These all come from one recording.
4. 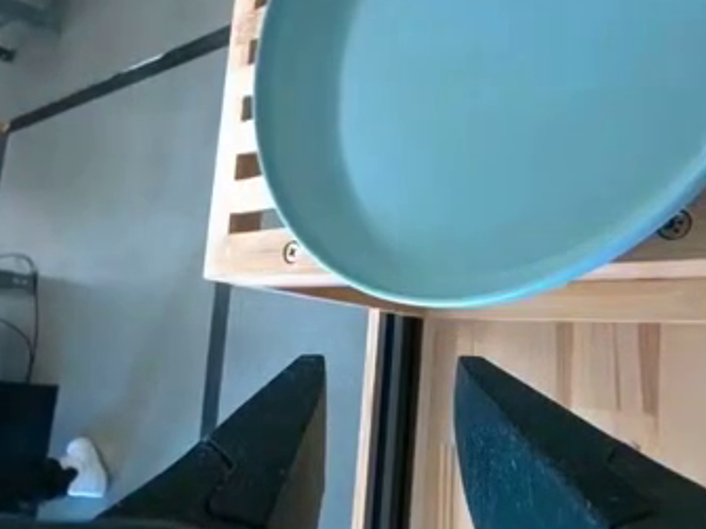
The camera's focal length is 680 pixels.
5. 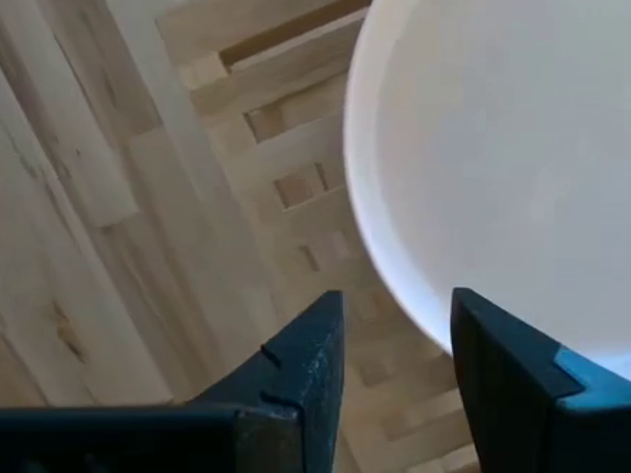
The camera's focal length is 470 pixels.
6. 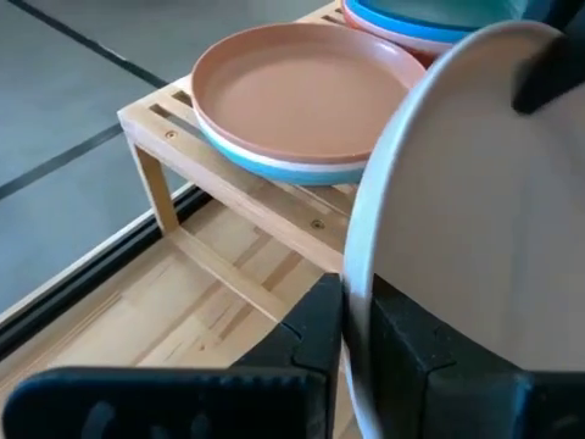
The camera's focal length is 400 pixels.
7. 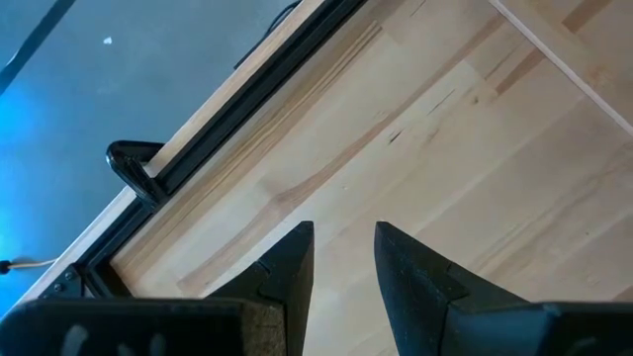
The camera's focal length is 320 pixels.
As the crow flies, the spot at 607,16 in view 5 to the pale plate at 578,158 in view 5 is 1.9 inches.
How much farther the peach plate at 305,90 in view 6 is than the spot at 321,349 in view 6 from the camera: 10.2 inches.
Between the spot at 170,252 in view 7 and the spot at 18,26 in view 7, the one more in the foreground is the spot at 170,252 in view 7.
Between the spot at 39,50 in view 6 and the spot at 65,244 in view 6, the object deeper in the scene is the spot at 39,50 in view 6.
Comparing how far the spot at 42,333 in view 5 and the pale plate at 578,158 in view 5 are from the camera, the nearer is the pale plate at 578,158 in view 5.
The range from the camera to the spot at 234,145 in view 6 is 10.2 inches.
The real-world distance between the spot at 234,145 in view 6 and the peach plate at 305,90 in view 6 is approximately 3.9 inches.
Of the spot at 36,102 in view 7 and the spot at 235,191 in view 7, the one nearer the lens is the spot at 235,191 in view 7.
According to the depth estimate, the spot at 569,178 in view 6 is 7.0 inches from the camera.
